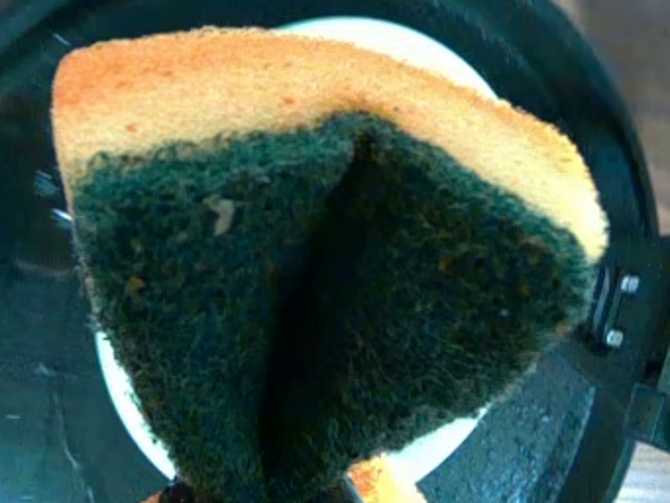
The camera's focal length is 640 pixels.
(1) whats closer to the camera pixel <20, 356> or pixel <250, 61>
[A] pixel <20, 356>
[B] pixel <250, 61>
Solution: [B]
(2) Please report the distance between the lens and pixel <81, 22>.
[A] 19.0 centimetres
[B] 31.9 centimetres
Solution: [A]
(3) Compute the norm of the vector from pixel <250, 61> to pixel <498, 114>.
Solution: 2.5 centimetres
